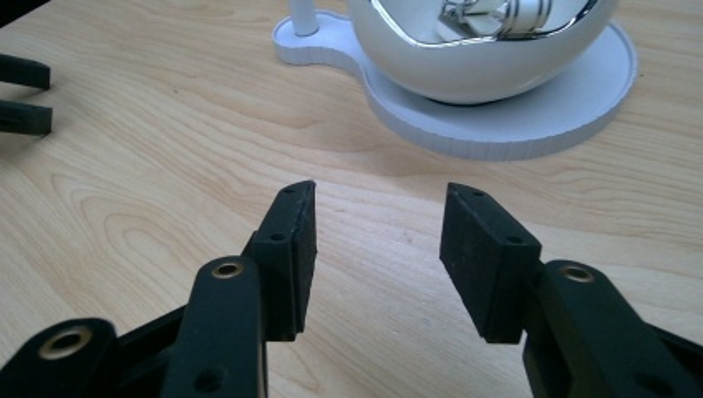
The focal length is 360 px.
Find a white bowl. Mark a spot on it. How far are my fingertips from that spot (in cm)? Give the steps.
Where the fingertips would meet: pixel (379, 219), depth ≈ 11.2 cm
White bowl: pixel (476, 70), depth ≈ 16.3 cm
Ahead = object depth − fingertip depth = 16.3 − 11.2 = 5.1 cm
Right of the fingertips ≈ 4.8 cm
Down from the fingertips ≈ -6.5 cm
Total distance = √(ahead² + right² + down²) = √(5.1² + 4.8² + (-6.5)²) = 9.6 cm
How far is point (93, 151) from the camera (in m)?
0.269
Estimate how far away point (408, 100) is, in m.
0.224
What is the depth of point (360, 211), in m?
0.198
